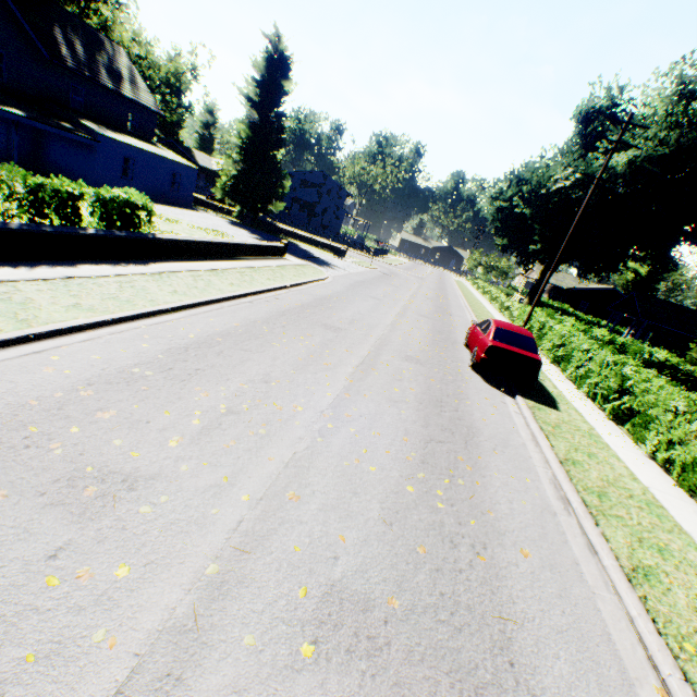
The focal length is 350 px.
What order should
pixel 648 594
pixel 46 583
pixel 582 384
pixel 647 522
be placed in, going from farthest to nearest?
pixel 582 384
pixel 647 522
pixel 648 594
pixel 46 583

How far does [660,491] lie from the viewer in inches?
282

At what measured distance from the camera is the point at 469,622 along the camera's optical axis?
3.33m

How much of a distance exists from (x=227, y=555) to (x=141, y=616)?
2.45 feet

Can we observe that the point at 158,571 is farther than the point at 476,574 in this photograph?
No

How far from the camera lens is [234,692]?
2338mm

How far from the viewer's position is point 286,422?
17.8 ft

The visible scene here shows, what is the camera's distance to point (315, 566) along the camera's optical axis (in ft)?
11.0

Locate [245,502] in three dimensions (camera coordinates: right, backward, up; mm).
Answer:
(-1115, -3777, -1670)

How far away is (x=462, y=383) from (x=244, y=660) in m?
8.46

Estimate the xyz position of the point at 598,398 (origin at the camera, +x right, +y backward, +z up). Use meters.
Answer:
(8.35, -11.64, -1.66)

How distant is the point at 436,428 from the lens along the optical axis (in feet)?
22.4

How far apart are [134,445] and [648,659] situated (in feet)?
19.5

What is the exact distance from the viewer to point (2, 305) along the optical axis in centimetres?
576

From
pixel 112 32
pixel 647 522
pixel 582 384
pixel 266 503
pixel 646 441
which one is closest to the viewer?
pixel 266 503

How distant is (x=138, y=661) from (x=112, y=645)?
21 cm

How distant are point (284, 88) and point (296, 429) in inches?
1444

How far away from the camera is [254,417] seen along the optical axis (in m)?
5.26

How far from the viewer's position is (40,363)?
489 cm

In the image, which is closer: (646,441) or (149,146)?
(646,441)

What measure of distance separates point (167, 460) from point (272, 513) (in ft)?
4.50

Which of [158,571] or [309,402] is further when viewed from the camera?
[309,402]

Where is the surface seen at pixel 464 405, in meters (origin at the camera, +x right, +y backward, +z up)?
(2.80, -8.41, -1.38)
